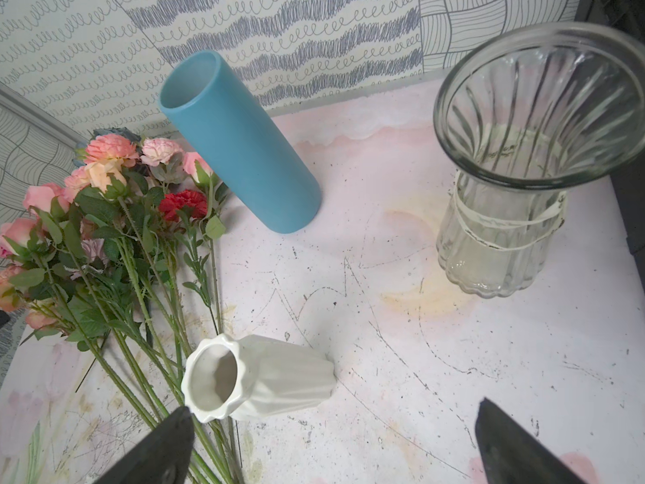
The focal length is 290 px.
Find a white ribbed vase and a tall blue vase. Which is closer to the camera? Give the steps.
White ribbed vase: pixel (253, 378), depth ≈ 19.4 cm
Tall blue vase: pixel (209, 105), depth ≈ 25.5 cm
Compare the depths: 19.4 < 25.5
Answer: white ribbed vase
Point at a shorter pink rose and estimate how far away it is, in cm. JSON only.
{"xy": [160, 148], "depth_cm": 47.8}
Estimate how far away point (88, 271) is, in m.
0.436
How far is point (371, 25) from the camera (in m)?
0.417
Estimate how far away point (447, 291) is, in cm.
33.4
